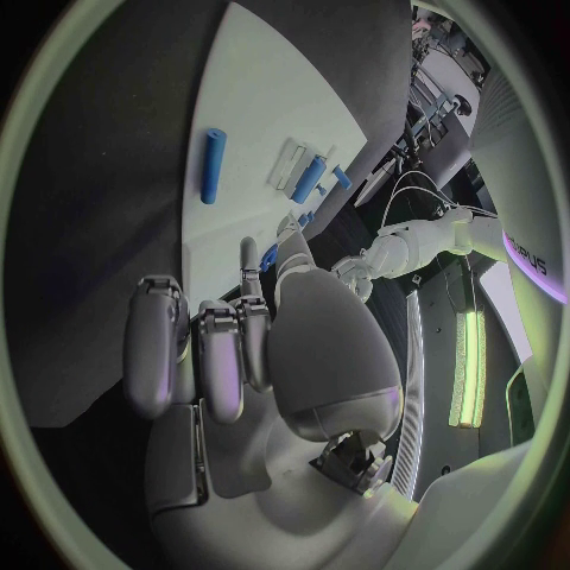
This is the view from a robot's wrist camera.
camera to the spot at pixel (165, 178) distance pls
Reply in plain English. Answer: From where the picture was taken, the spot at pixel (165, 178) is about 9.2 cm away.
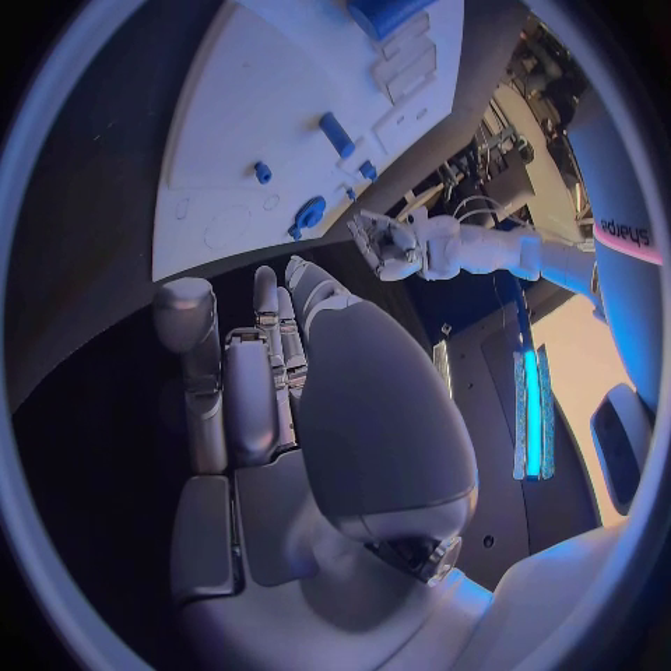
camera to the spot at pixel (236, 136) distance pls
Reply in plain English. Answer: From where the picture was taken, the spot at pixel (236, 136) is about 10.8 cm away.
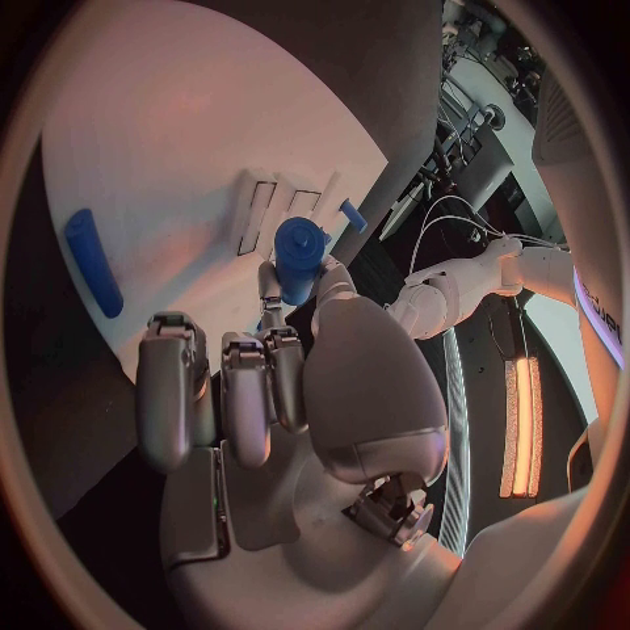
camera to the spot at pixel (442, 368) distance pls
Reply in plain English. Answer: From where the picture was taken, the spot at pixel (442, 368) is about 210.1 cm away.
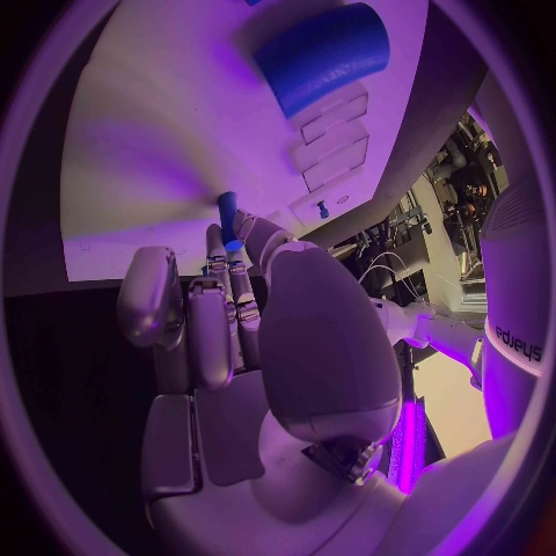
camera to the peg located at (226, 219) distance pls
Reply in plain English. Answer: From where the picture was taken, the peg located at (226, 219) is about 12.1 cm away.
